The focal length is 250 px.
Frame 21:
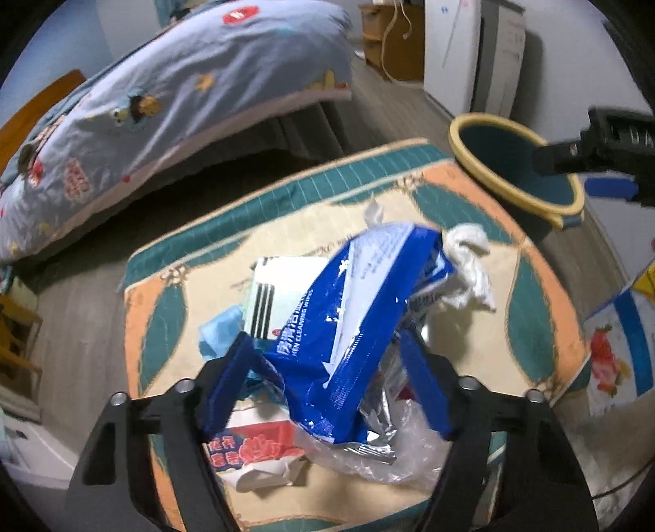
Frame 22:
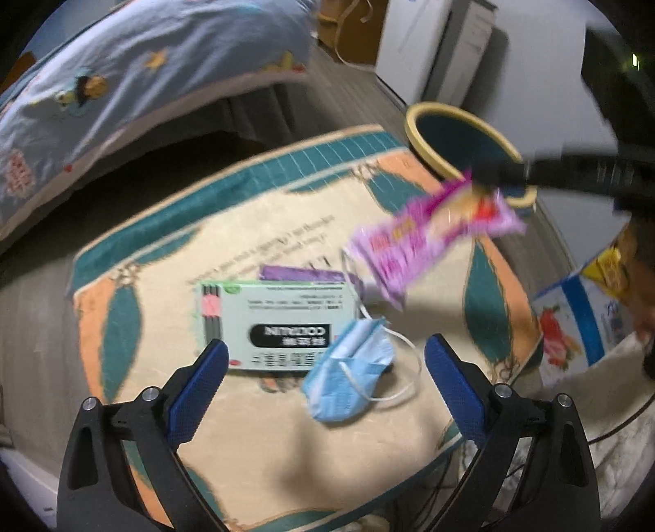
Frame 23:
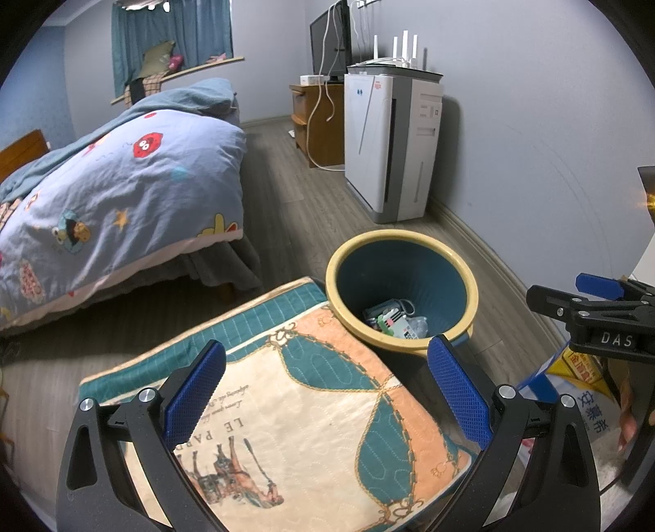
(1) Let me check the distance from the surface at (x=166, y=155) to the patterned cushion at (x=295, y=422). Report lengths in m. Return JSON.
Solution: {"value_m": 0.494}
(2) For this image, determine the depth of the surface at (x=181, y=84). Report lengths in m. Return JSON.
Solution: {"value_m": 1.828}
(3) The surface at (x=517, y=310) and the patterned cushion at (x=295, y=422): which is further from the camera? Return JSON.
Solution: {"value": "surface at (x=517, y=310)"}
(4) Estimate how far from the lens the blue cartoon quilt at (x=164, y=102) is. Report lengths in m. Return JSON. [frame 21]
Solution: {"value_m": 0.356}
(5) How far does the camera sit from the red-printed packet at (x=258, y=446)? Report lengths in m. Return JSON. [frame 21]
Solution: {"value_m": 0.158}
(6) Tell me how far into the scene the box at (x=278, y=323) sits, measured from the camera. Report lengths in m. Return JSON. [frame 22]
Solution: {"value_m": 0.183}
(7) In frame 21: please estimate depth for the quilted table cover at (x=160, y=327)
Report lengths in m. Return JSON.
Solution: {"value_m": 0.239}
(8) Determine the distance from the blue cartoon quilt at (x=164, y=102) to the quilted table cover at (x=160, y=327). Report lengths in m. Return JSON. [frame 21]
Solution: {"value_m": 0.458}
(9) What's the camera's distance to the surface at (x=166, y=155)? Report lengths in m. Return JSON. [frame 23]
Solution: {"value_m": 0.370}
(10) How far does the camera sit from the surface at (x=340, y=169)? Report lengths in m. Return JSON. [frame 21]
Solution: {"value_m": 0.324}
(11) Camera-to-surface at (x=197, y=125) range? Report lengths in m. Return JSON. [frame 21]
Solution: {"value_m": 0.388}
